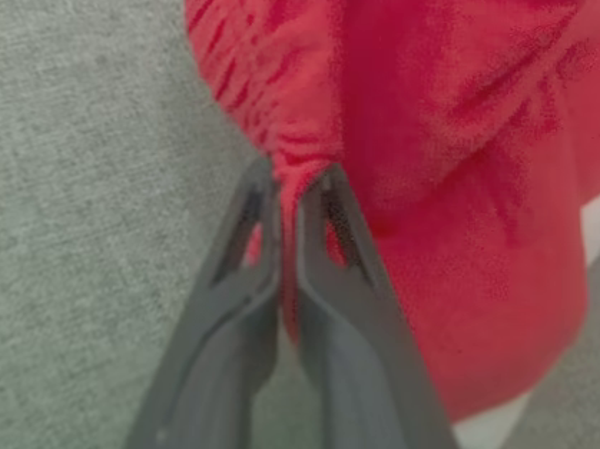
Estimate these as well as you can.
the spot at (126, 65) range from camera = 15 cm
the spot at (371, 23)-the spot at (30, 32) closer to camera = The spot at (371, 23)
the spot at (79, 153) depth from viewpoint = 14 cm
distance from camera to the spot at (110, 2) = 16 cm
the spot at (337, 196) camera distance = 10 cm
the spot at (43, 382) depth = 12 cm
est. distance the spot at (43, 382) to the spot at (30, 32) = 8 cm
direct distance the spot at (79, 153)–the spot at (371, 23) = 6 cm
